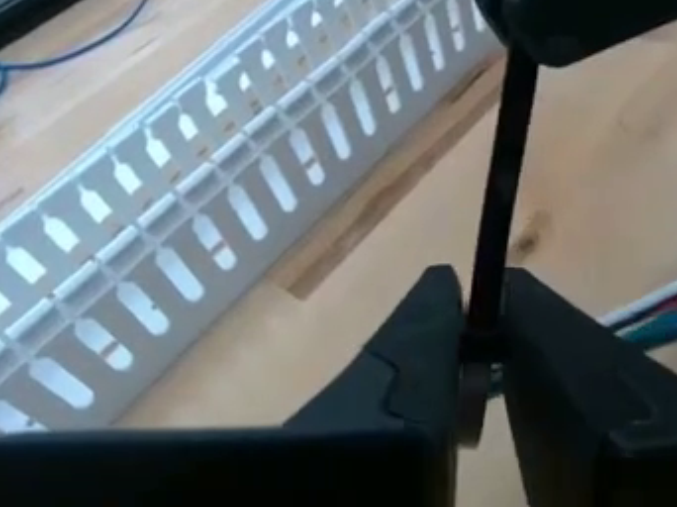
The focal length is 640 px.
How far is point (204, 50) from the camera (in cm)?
35.4
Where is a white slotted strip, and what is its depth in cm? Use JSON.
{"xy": [34, 339], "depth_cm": 16.6}
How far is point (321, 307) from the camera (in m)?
0.204
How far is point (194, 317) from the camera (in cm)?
20.3
